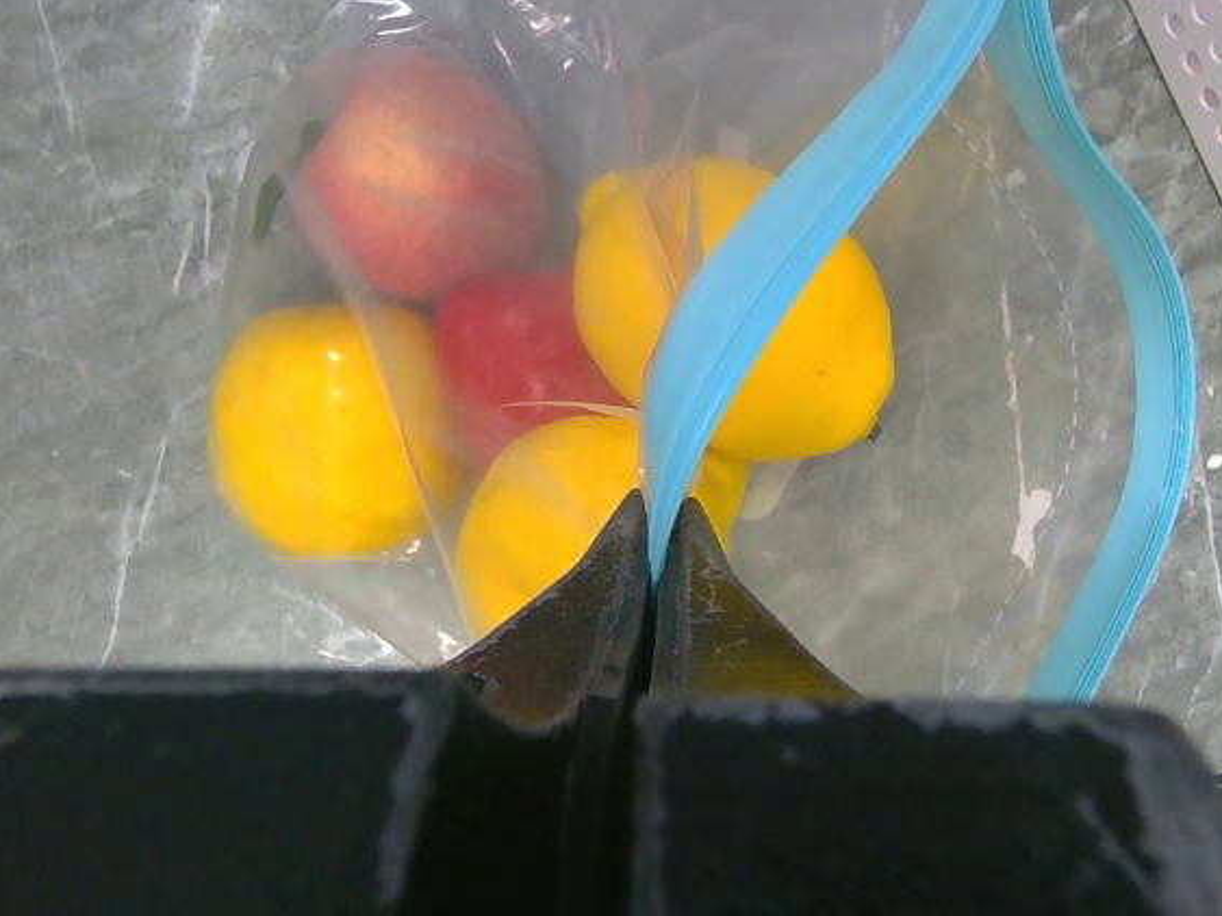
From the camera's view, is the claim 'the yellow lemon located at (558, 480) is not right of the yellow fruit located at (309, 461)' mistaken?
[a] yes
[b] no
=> a
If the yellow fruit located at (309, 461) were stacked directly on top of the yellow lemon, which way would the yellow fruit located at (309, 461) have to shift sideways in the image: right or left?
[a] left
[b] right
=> b
